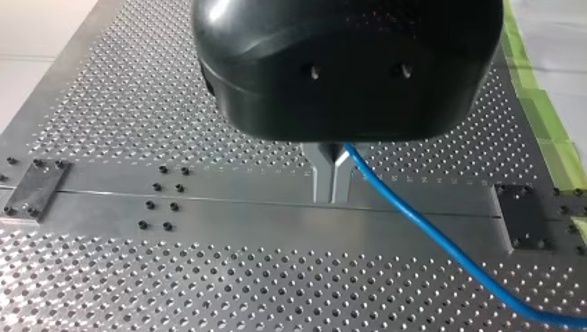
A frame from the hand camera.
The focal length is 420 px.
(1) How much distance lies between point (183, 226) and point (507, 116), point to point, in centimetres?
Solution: Roughly 51.0 centimetres.
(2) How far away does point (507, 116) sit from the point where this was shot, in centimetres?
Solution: Roughly 65.7 centimetres.
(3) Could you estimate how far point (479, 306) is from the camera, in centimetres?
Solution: Roughly 46.0 centimetres.
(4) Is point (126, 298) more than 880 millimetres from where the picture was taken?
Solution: Nope.
